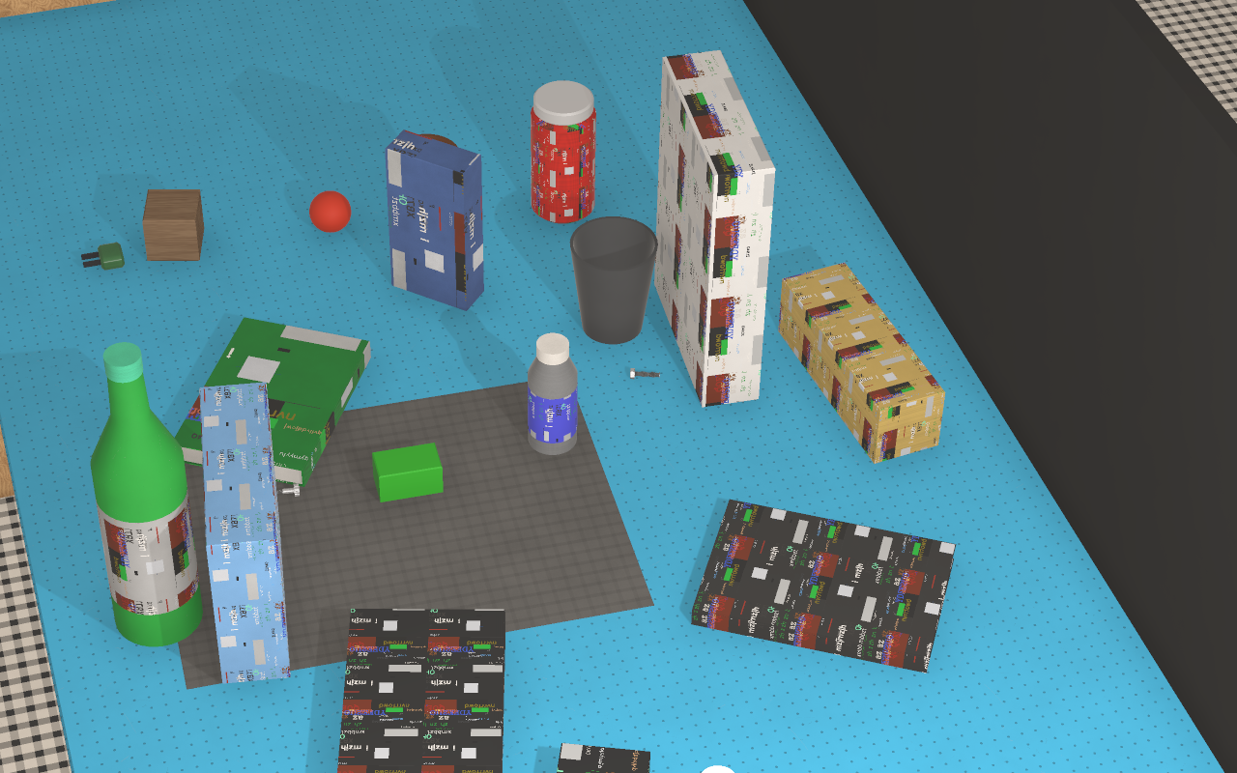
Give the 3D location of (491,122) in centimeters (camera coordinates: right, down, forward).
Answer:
(-13.8, -28.6, 284.7)

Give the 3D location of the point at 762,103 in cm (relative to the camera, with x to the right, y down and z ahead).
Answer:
(15.7, -31.0, 288.2)

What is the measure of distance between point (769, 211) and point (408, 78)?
0.677 metres

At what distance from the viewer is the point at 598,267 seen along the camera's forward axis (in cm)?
258.6

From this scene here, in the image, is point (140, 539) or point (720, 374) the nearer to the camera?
point (140, 539)

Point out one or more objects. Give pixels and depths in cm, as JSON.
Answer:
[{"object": "book", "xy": [825, 586], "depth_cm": 230.8}, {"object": "plug", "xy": [106, 257], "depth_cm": 263.6}]

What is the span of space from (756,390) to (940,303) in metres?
0.229

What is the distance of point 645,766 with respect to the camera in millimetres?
2138

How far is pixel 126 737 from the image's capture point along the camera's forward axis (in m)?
2.189

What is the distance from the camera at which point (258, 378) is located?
8.190ft

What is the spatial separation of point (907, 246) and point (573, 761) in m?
0.765

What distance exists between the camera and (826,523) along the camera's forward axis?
93.18 inches

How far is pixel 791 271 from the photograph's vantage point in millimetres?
2664

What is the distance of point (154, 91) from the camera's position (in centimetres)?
287.8

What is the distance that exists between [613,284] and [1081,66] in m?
0.533

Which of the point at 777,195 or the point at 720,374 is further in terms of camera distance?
the point at 777,195

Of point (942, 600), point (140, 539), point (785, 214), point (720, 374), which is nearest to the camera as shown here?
point (140, 539)

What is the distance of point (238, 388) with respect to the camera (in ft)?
7.436
